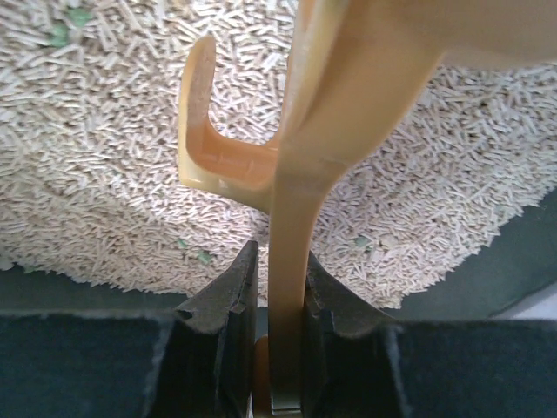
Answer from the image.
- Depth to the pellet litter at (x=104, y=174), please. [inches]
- 4.9 inches
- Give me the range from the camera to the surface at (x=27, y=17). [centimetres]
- 8.8 centimetres
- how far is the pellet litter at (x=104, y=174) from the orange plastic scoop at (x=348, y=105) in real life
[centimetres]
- 9.9 centimetres
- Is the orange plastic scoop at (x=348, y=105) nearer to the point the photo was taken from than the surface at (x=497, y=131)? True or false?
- true
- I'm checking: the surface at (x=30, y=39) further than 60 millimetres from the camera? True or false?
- true
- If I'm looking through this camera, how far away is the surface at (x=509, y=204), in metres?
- 0.151 metres
